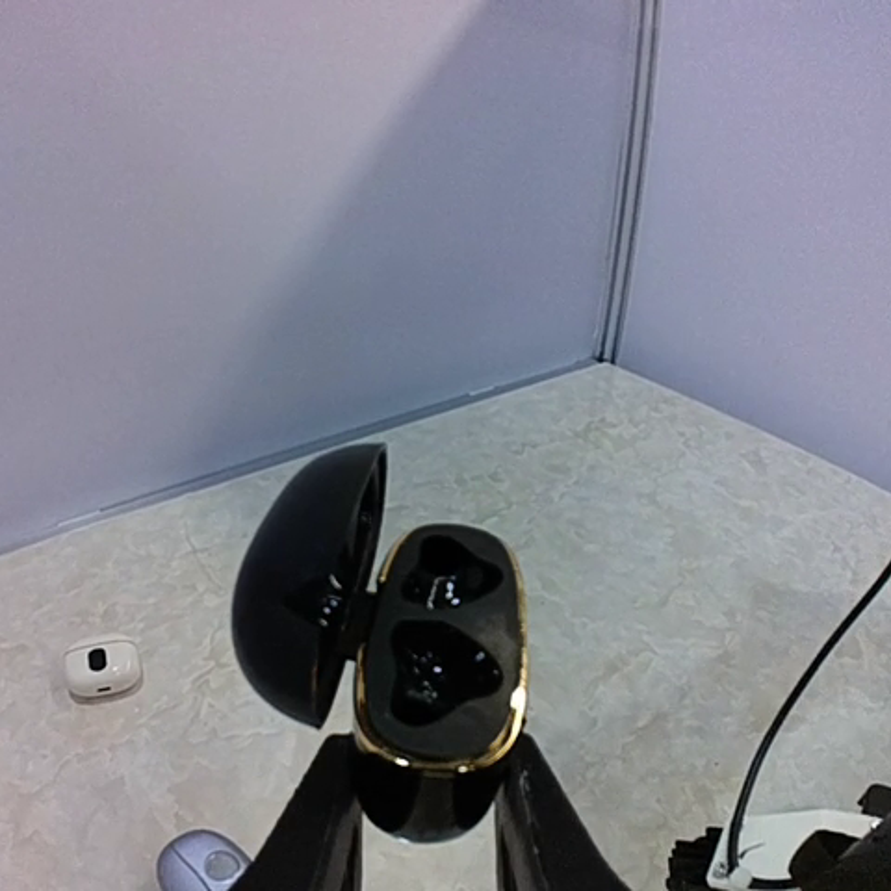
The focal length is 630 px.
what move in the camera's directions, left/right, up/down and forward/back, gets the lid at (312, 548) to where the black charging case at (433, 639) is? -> right: 1.6 centimeters, down: 1.3 centimeters and forward: 0.4 centimeters
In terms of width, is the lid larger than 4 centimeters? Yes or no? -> no
